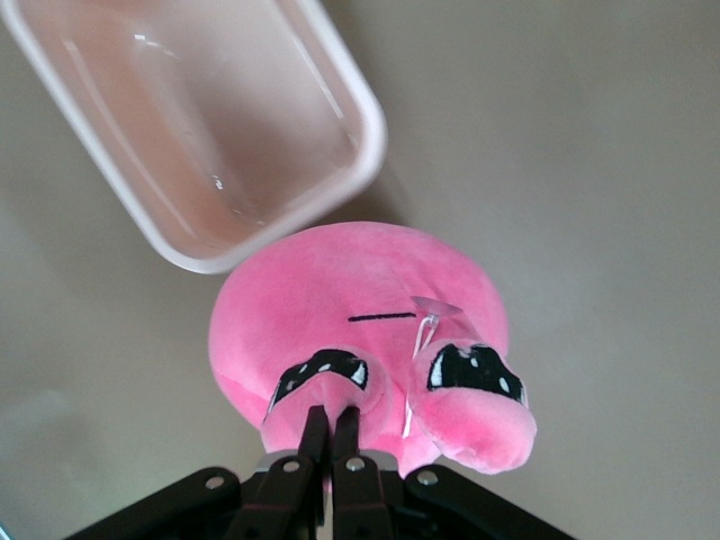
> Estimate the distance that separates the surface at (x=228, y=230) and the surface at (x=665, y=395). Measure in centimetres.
Around 55.4 cm.
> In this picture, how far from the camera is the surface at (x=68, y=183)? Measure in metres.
Around 0.539 m.
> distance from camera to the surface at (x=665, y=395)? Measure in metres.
Around 0.510 m.
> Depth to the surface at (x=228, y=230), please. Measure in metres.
Around 0.520 m.
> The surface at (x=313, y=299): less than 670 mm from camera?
Yes.
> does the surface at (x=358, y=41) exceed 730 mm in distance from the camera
No.
